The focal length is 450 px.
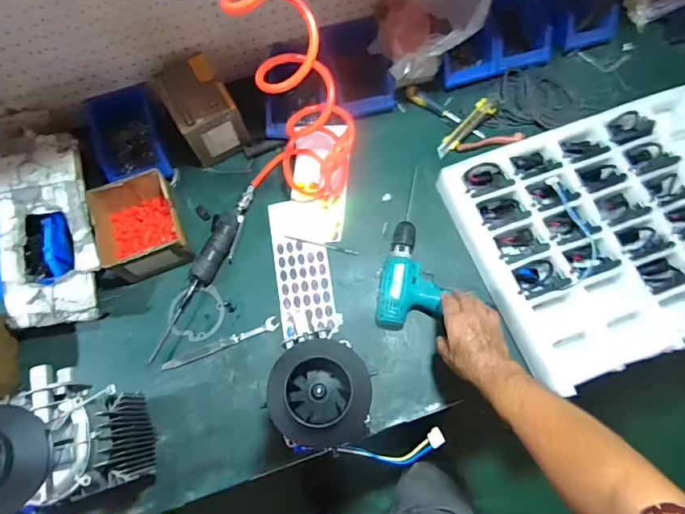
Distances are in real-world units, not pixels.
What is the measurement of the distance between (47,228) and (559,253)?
897 millimetres

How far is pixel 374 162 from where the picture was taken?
3.331ft

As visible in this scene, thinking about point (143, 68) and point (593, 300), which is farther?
point (143, 68)

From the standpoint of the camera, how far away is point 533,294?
758 millimetres

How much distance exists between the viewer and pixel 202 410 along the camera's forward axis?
2.493ft

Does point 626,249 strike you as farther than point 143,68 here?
No

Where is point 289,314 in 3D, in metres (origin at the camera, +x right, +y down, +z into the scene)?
(-0.096, 0.103, 0.817)

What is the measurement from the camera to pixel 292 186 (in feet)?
2.74

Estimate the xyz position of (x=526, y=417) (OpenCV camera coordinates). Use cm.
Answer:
(20.0, 17.5, 49.5)

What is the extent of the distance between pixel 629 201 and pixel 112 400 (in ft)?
3.05

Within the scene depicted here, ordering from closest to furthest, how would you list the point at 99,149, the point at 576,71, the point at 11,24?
the point at 11,24, the point at 99,149, the point at 576,71

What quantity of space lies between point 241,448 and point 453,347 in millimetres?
385

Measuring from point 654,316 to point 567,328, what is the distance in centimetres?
14.1

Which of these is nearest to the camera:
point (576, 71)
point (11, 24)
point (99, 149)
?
point (11, 24)

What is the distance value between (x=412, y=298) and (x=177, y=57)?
617mm

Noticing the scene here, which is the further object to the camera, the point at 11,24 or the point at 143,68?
the point at 143,68

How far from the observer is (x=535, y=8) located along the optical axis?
91.0 cm

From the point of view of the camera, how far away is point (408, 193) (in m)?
0.88

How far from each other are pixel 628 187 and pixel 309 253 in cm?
59.9

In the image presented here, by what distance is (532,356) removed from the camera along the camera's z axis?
2.421ft

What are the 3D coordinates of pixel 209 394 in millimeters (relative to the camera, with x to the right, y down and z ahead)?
(-225, 232, 768)

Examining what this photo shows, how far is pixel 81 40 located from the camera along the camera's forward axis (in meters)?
0.79

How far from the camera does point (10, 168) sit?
76.9 centimetres
